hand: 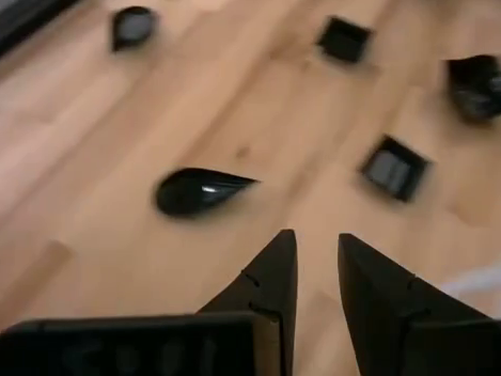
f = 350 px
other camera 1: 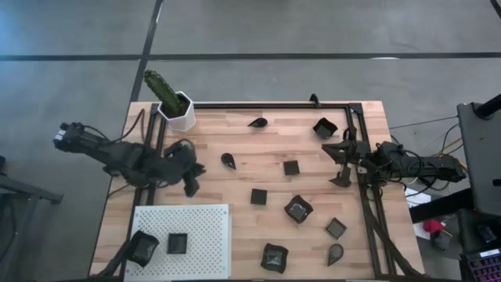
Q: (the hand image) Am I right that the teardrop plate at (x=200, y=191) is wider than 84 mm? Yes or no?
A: no
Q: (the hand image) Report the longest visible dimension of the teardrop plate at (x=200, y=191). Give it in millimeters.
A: 76 mm, roughly.
